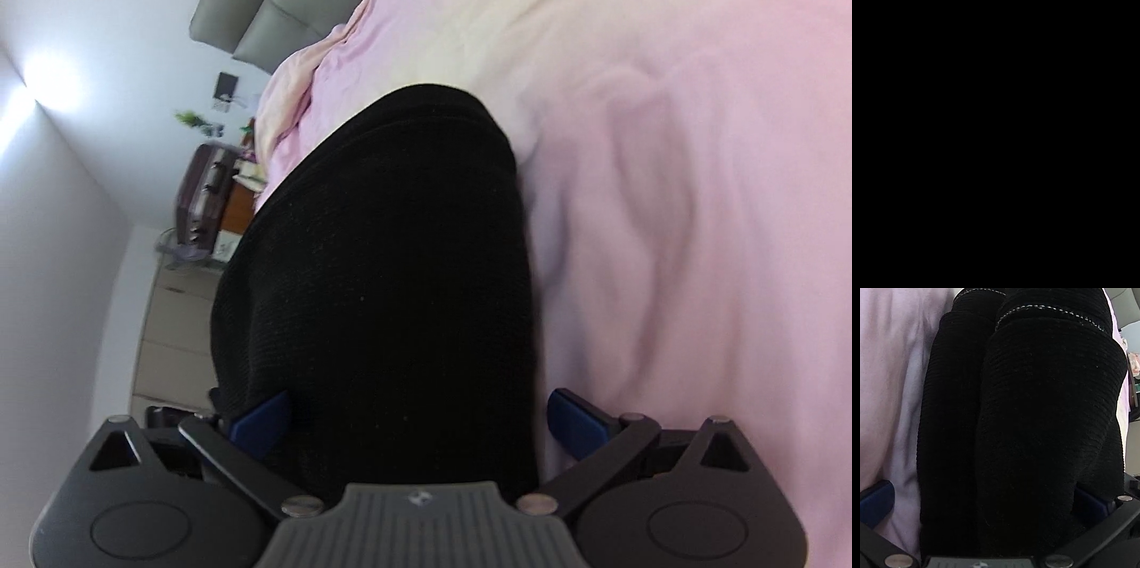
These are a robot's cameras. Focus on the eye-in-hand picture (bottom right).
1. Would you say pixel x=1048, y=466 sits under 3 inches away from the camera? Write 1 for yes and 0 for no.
0
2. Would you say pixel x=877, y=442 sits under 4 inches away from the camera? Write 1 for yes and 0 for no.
0
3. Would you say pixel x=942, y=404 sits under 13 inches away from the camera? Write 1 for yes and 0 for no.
1
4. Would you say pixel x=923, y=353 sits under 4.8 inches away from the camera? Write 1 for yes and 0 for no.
0
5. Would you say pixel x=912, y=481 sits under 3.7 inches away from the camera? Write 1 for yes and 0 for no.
0
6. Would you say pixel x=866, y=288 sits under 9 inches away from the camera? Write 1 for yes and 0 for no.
1
